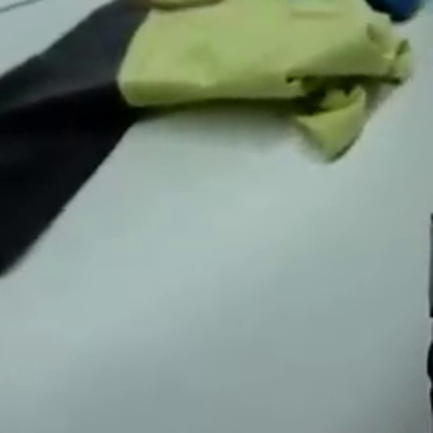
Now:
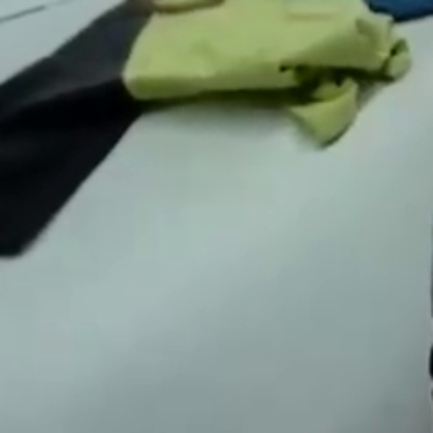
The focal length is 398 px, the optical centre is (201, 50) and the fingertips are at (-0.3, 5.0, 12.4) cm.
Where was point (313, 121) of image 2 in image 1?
[321, 132]
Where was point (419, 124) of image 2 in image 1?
[425, 133]
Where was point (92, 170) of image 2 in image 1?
[87, 178]
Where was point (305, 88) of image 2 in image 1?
[312, 98]
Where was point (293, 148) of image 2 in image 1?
[298, 159]
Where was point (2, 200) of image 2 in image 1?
out of view
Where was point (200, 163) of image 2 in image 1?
[200, 174]
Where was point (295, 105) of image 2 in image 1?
[302, 115]
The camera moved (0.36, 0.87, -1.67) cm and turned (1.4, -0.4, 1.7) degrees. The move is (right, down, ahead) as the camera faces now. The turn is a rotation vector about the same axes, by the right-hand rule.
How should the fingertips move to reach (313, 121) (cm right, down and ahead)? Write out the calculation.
Same point in image 1: (321, 132)
Lens distortion: small
With the camera's turn undone = (321, 132) rotated by (-1.4, 0.4, -1.7) degrees = (327, 139)
Disparity in y = 139 - 121 = 18 px
Pixels from centre = 139 - 50 = 89 px
Depth = (focal length * move down - pixels from centre * move ahead) / disparity = (398 * 0.87 - 89 * (-1.67)) / 18 = (346.26 - (-148.63)) / 18 = 494.89 / 18 = 27.5 cm
Right of the camera ~ 8.1 cm
Down from the camera ~ 5.1 cm
From the fingertips = (right, down, depth) - fingertips = (8.1, 5.1, 27.5) - (-0.3, 5.0, 12.4) = (8.4, 0.1, 15.1) cm
Would the fingertips close on that exact spot? no
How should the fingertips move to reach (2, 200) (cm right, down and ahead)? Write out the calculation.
Same point in image 1: out of view, so can't triangulate
Depth ~ 21.4 cm
Right of the camera ~ -12.5 cm
Down from the camera ~ 9.4 cm
From the fingertips = (right, down, depth) - fingertips = (-12.5, 9.4, 21.4) - (-0.3, 5.0, 12.4) = (-12.2, 4.4, 9.0) cm
Would the fingertips close on that exact spot? no
